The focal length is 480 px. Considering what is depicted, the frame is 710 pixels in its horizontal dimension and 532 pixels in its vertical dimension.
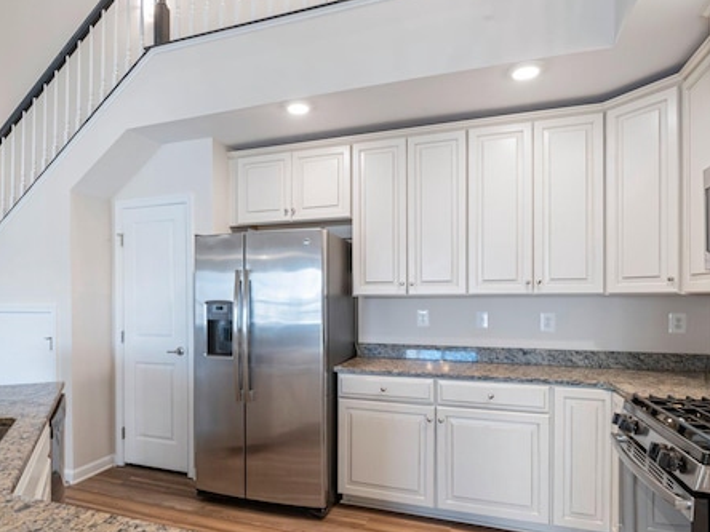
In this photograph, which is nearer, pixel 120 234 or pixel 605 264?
pixel 605 264

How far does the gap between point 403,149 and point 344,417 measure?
5.95 ft

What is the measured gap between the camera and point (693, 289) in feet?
8.31

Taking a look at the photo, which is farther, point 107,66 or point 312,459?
point 107,66

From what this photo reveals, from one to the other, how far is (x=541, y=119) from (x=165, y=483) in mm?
3580

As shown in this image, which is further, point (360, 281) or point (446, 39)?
point (360, 281)

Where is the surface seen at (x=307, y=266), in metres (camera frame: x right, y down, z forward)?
(-0.30, 0.01, 2.95)

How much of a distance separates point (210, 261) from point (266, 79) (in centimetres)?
120

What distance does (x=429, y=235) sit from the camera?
322cm

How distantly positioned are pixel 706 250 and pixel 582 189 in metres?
0.96

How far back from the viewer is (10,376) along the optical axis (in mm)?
3523

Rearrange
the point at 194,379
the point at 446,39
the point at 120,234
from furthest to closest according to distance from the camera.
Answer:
the point at 120,234
the point at 194,379
the point at 446,39

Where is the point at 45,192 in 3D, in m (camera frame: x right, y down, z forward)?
(-2.42, -0.57, 3.50)

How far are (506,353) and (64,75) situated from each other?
441cm

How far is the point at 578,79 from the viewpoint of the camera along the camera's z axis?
110 inches

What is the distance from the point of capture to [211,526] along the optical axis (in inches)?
108

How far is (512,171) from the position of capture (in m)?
3.12

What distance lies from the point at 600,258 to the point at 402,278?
115 cm

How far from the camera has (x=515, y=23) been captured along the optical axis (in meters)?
2.55

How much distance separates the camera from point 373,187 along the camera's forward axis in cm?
333

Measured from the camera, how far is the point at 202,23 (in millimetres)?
3589

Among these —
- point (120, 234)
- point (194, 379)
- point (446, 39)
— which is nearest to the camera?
point (446, 39)

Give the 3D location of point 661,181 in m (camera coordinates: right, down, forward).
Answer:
(1.61, -0.44, 2.76)
